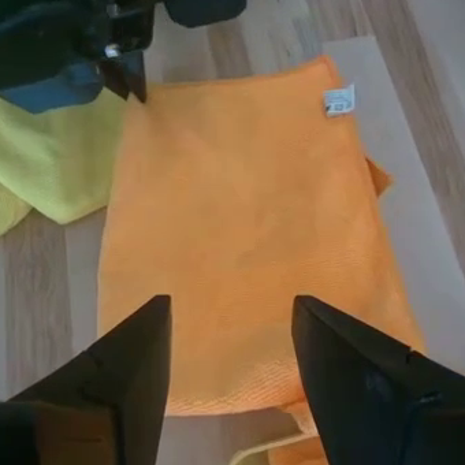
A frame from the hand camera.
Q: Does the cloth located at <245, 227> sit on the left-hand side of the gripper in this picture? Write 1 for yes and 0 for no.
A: 0
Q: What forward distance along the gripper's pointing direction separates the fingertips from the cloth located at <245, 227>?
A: About 0.183 metres
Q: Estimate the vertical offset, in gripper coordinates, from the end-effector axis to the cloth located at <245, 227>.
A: 0.043 metres down
